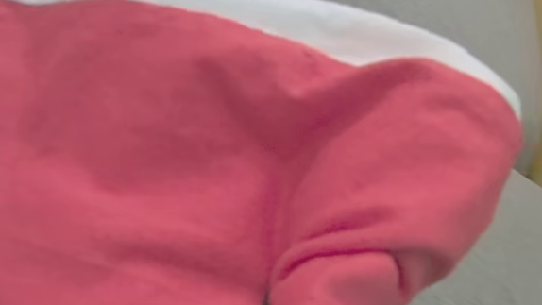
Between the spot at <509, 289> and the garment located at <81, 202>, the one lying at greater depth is the spot at <509, 289>.
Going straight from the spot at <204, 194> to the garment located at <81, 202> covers 2.8 centimeters.
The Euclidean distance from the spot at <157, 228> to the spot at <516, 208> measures 27.6 centimeters.
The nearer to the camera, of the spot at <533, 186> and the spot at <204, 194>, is the spot at <204, 194>.
